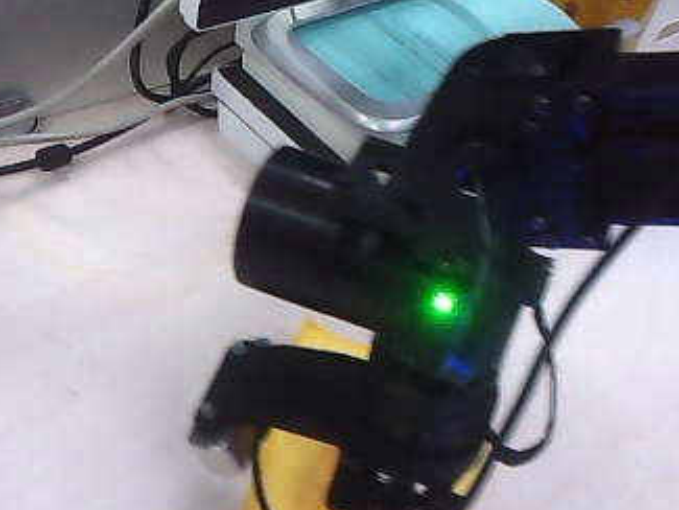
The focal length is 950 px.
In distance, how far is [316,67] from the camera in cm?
64.8

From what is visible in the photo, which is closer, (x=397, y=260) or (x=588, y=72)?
(x=588, y=72)

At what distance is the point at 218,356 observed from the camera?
0.578 m

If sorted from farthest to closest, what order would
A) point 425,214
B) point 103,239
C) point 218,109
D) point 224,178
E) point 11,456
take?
1. point 218,109
2. point 224,178
3. point 103,239
4. point 11,456
5. point 425,214

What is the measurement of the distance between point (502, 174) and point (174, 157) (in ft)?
1.458

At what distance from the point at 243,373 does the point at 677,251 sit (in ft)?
1.469

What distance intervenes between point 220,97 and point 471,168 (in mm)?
444

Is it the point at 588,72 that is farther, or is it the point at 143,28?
the point at 143,28

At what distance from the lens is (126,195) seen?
67.0 centimetres

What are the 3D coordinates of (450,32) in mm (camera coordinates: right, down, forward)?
(85, -170, 732)

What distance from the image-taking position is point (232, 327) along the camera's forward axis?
1.963 ft

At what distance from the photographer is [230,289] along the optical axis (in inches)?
24.54

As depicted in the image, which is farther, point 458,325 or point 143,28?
point 143,28

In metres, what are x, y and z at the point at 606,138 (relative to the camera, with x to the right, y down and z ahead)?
(0.082, -0.036, 0.293)

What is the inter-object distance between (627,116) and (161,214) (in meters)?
0.429

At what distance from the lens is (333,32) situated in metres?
0.696

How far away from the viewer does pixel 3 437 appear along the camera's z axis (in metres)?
0.507

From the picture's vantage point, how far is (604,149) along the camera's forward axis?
0.966ft

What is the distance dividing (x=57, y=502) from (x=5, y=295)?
0.498 ft

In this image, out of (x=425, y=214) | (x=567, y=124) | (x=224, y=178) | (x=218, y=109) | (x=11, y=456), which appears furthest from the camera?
(x=218, y=109)

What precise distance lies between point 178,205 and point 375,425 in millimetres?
318

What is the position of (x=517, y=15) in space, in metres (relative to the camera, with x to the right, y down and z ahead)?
(0.144, -0.193, 0.775)

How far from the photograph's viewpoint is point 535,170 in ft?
0.996
